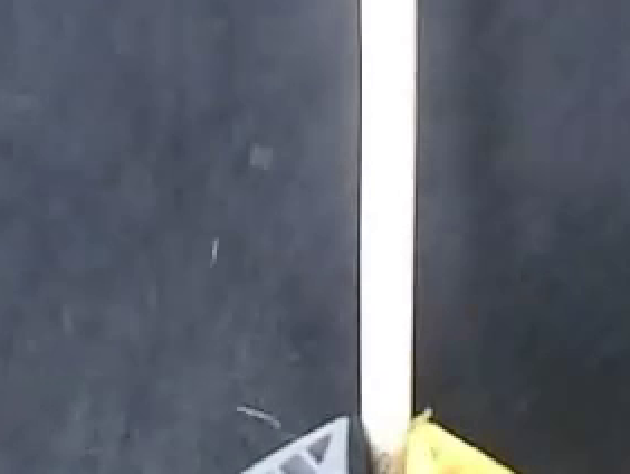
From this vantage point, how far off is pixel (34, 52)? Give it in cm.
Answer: 13.4 centimetres
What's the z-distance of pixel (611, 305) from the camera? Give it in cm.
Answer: 13.4 centimetres
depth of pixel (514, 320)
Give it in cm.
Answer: 13.6 centimetres
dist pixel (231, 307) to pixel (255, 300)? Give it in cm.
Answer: 0.3 centimetres
